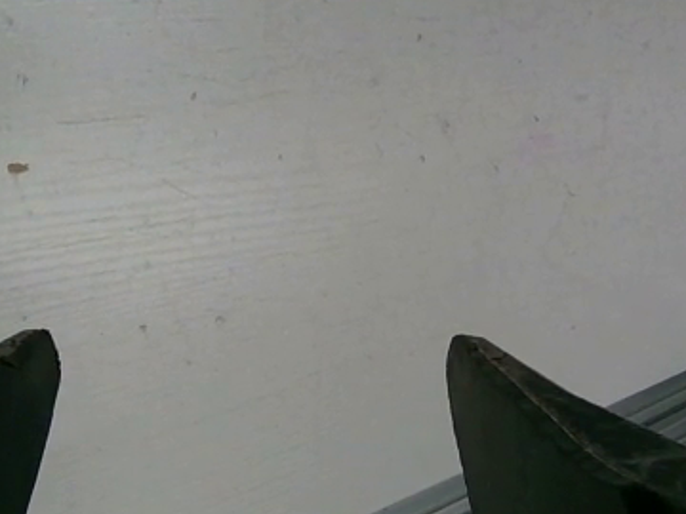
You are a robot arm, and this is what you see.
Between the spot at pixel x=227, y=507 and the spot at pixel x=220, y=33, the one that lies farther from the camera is the spot at pixel x=227, y=507.
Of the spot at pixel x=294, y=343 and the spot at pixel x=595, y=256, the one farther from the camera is the spot at pixel x=595, y=256.
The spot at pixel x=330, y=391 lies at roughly 14.2 in from the camera.
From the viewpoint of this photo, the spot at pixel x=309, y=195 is 12.8 in away.
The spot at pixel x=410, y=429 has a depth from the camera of 15.9 in.
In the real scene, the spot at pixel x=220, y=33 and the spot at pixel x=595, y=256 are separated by 11.2 in, point to point.
